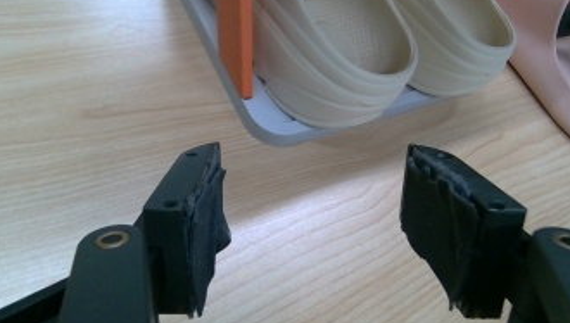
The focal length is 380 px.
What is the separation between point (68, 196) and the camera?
17.6cm

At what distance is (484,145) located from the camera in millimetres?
308

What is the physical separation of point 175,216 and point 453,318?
206 millimetres

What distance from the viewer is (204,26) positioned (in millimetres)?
246

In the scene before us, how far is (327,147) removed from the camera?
24.8cm

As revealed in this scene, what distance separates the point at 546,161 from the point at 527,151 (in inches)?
0.80

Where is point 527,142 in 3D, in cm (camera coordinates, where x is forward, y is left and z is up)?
(33.2, -21.3, 1.7)

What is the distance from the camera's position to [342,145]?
0.832ft

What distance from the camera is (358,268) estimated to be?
21.3cm

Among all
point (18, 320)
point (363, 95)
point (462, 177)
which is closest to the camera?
point (18, 320)

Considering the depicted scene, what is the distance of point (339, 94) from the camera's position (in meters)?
0.208

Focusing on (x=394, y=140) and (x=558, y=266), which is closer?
(x=558, y=266)

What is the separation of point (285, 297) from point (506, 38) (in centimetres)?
24.3

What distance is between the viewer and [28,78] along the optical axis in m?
0.198

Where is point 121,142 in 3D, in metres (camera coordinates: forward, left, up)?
(0.199, 0.088, 0.010)

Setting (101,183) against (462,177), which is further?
(101,183)

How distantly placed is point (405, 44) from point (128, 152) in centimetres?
17.3

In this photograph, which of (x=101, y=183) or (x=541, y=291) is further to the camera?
(x=101, y=183)

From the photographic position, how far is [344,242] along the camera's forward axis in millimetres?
218

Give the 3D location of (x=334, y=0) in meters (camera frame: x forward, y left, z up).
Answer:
(0.257, -0.033, 0.109)

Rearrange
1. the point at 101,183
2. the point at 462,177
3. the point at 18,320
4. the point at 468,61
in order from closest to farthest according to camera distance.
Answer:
the point at 18,320
the point at 462,177
the point at 101,183
the point at 468,61

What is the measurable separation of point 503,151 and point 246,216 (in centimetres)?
23.3

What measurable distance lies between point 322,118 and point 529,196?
193 mm
